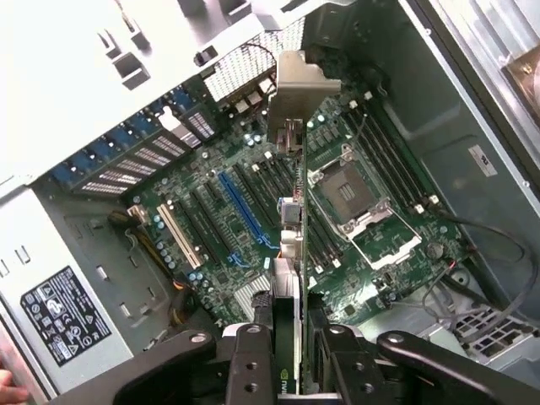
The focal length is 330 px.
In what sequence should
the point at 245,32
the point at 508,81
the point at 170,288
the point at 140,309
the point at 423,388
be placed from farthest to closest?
the point at 508,81 > the point at 170,288 > the point at 140,309 > the point at 245,32 > the point at 423,388

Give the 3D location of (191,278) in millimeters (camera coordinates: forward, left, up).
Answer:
(394, 93, -85)

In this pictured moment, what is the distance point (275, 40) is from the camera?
0.307 meters

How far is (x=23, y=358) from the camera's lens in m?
0.258

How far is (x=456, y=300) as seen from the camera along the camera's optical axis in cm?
40.8

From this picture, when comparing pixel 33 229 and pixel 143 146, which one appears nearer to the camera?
pixel 33 229

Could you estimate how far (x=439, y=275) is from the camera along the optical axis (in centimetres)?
37.4

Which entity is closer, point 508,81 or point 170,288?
point 170,288

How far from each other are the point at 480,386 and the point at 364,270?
0.327 metres

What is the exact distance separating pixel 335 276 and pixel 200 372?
0.320 meters

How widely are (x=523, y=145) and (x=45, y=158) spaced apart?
367mm

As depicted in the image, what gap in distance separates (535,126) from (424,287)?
0.249 m

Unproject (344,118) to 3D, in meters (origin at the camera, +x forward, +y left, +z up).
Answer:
(0.399, -0.091, 0.106)

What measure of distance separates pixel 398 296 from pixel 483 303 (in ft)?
0.360

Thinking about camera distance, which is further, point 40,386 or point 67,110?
point 67,110

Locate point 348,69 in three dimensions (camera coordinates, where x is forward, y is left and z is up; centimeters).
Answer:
(40.2, -9.7, 16.7)

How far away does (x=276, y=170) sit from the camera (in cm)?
39.7

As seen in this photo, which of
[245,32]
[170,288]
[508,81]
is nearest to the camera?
[245,32]

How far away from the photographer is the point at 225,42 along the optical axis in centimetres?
25.6

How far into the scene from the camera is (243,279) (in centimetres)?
40.0

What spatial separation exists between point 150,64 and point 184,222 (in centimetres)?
20.9

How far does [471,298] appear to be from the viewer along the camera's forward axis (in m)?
0.409

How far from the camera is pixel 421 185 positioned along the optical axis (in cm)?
39.3
